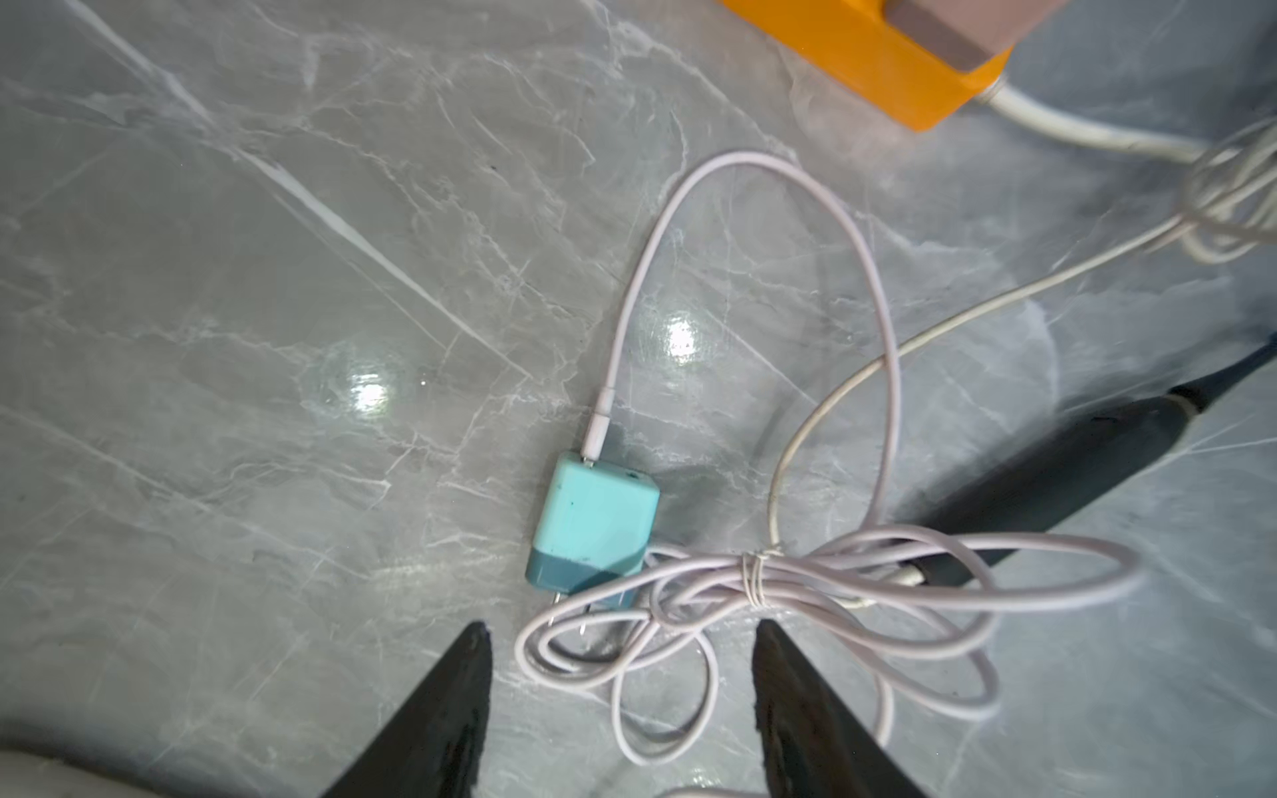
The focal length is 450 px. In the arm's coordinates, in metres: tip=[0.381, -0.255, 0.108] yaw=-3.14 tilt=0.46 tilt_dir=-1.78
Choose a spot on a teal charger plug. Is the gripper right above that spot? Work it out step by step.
Teal charger plug: pixel (593, 515)
Going straight down, the gripper lands at: (606, 536)
Error right in the picture ~ -0.005 m
Error up in the picture ~ 0.007 m
Picture right, in the arm's axes = (cos(yaw), sin(yaw)) = (cos(-3.14), sin(-3.14)) = (-1.000, -0.002)
Picture up, in the arm's axes = (-sin(yaw), cos(yaw)) = (0.002, -1.000)
Move = error right * picture right + error up * picture up = -0.005 * (-1.000, -0.002) + 0.007 * (0.002, -1.000) = (0.005, -0.007) m
Goal = tip + move = (0.381, -0.255) + (0.005, -0.007) = (0.386, -0.262) m
Length of the move = sqrt(0.005**2 + (-0.007)**2) = 0.009 m
Lined up (within 0.02 m)? 0.009 < 0.02, so yes
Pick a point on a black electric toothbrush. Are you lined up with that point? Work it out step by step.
Black electric toothbrush: pixel (1079, 476)
Going straight down, the gripper lands at: (606, 536)
Error right in the picture ~ 0.203 m
Error up in the picture ~ 0.014 m
Picture right, in the arm's axes = (cos(yaw), sin(yaw)) = (cos(-3.14), sin(-3.14)) = (-1.000, -0.002)
Picture up, in the arm's axes = (-sin(yaw), cos(yaw)) = (0.002, -1.000)
Move = error right * picture right + error up * picture up = 0.203 * (-1.000, -0.002) + 0.014 * (0.002, -1.000) = (-0.203, -0.014) m
Goal = tip + move = (0.381, -0.255) + (-0.203, -0.014) = (0.178, -0.269) m
Length of the move = sqrt((-0.203)**2 + (-0.014)**2) = 0.203 m
Lined up (within 0.02 m)? 0.203 >= 0.02, so no
